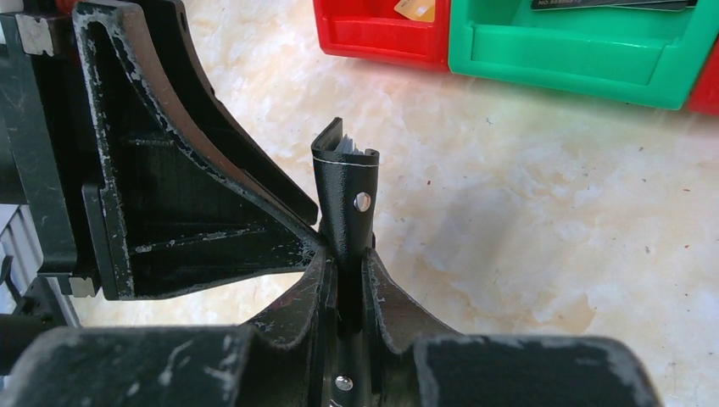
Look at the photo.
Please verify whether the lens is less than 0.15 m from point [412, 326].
Yes.
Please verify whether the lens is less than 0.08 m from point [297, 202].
No.
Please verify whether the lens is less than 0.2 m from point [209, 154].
Yes.
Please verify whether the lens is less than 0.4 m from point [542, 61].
Yes.
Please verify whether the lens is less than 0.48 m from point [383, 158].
Yes.
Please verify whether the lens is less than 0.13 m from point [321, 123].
No.
